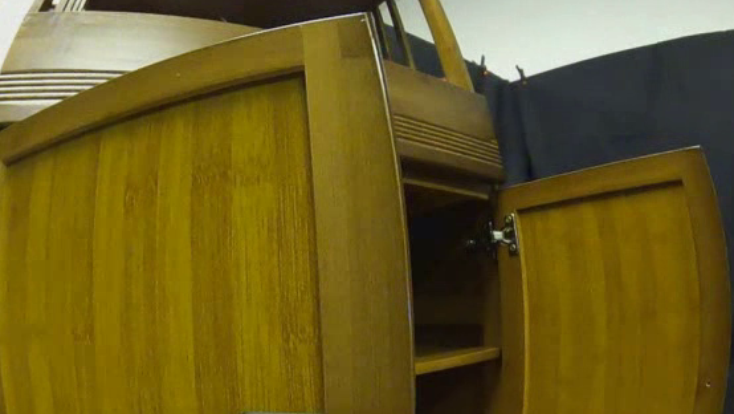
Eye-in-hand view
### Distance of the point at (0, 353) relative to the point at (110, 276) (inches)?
4.2 in

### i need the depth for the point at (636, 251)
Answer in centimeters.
35.4 cm

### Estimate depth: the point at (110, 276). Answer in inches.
6.3 in

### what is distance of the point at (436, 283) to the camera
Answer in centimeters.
58.1 cm

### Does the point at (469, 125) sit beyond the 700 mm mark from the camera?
nope

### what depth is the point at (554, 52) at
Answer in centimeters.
127.2 cm

